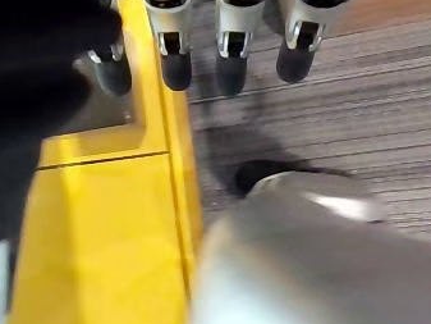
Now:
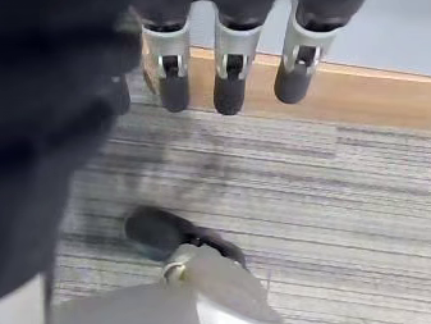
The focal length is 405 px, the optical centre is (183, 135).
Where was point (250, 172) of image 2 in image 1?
[405, 84]
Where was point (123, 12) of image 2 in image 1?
on the gripper
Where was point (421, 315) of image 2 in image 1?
out of view
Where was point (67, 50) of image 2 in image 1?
on the gripper
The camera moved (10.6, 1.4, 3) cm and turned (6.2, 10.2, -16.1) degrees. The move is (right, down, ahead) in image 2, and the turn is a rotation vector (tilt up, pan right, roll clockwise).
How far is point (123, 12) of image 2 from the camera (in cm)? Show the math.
Same point in image 1: it moves with the camera, so can't triangulate
Depth: about 7.4 cm
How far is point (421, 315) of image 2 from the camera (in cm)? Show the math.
Same point in image 1: out of view, so can't triangulate
Depth: about 55.2 cm
